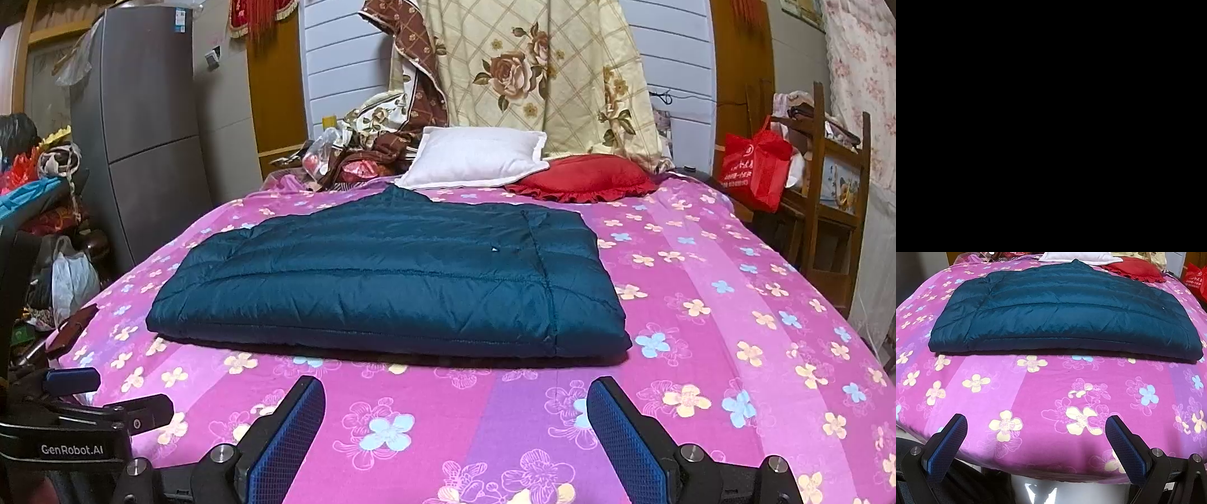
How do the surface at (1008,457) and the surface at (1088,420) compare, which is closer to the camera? The surface at (1008,457)
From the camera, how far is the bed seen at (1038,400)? ~8.4 inches
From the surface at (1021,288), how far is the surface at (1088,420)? ~9.2 inches
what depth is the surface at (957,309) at ~9.6 inches
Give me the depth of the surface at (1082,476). ~6.7 inches
